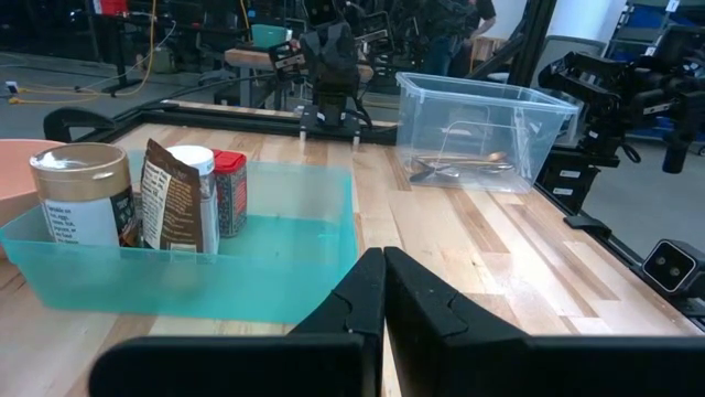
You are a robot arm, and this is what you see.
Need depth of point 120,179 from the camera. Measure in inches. approximately 10.4 in
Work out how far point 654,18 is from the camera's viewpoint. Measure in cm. approximately 395.7 cm
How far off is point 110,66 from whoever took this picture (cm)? approximately 451.6 cm
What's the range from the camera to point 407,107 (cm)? approximately 57.8 cm
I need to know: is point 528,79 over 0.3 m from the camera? yes
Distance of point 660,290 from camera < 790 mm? yes
